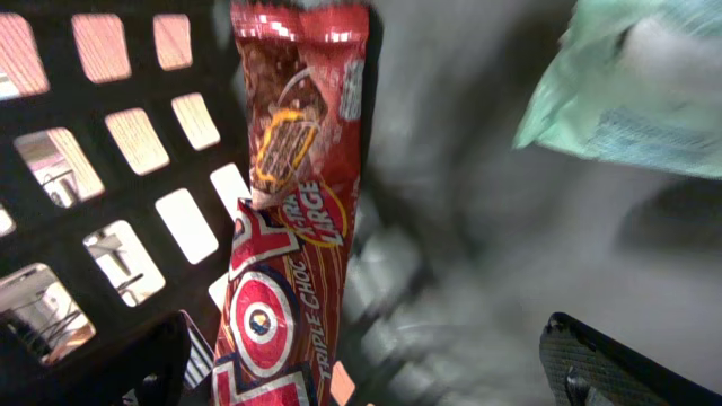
The Euclidean distance from the gripper fingertips to the long red snack wrapper @ (301, 46) is 4 in.
For the tool tip to get to the teal packet @ (625, 106), move it 2 in right, 2 in up and 0 in forward.
